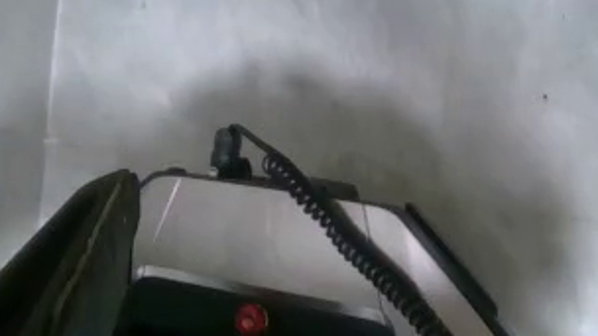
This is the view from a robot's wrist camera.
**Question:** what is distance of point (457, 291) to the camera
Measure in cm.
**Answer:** Approx. 51.0 cm.

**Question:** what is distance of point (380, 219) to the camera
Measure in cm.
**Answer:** Approx. 51.8 cm.

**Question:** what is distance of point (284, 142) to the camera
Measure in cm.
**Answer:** Approx. 80.7 cm.

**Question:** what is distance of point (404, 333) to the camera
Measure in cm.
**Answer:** Approx. 50.9 cm.

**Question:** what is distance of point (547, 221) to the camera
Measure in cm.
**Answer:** Approx. 69.7 cm.

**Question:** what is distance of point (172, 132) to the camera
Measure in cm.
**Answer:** Approx. 86.3 cm.

